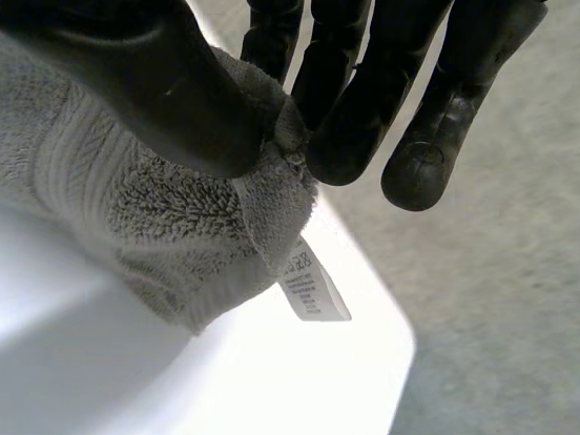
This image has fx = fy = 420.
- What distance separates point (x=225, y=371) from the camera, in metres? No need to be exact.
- 0.39 m
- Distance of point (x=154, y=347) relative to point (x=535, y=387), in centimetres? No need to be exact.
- 62 cm
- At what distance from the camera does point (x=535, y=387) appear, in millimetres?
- 664 mm
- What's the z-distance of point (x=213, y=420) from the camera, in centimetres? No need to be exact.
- 35 cm
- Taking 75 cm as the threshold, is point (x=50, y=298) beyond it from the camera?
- no
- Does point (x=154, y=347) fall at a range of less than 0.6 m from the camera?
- yes
